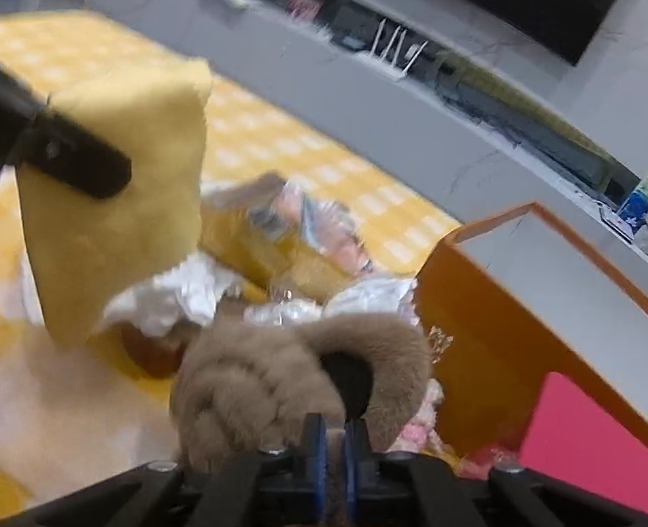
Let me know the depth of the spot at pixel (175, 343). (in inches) The depth is 10.5 in.
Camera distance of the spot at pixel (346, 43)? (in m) Around 1.796 m.
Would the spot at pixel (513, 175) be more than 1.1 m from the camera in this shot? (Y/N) Y.
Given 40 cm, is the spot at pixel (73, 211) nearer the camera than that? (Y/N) Y.
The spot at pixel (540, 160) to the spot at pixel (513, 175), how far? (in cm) ~23.7 cm
